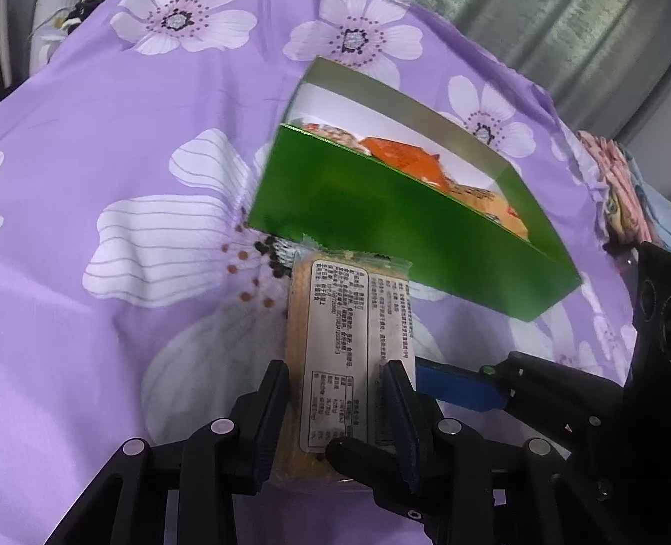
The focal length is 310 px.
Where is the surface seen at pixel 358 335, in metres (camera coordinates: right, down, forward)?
(0.010, 0.027, 0.128)

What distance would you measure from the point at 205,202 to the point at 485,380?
0.181 metres

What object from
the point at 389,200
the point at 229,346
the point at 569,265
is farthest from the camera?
the point at 569,265

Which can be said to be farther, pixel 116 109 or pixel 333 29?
pixel 333 29

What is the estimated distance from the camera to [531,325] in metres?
0.254

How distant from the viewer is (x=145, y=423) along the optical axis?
0.298 feet

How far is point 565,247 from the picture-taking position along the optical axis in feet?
0.771

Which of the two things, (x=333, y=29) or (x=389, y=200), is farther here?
(x=333, y=29)

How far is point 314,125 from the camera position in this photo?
20.7cm

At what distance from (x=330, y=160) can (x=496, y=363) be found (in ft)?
0.596

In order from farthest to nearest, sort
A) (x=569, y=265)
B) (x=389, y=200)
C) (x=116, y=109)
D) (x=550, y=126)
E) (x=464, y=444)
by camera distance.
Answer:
(x=550, y=126) > (x=569, y=265) > (x=116, y=109) > (x=389, y=200) > (x=464, y=444)

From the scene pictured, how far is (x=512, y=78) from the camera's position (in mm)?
425

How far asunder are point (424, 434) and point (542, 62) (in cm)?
129.1

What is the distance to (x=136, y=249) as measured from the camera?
13.3cm

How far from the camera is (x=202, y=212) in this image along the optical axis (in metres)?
0.167

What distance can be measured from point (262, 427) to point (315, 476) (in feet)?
0.127

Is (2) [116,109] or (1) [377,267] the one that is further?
(2) [116,109]

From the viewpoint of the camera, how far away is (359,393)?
115 millimetres

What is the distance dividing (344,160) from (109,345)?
0.444 ft

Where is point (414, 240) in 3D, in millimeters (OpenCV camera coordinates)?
(48, -19, 182)

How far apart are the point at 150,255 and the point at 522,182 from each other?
37.1 cm

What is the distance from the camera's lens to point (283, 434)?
0.337ft

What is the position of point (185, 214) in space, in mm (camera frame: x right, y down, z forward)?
(-86, -34, 160)
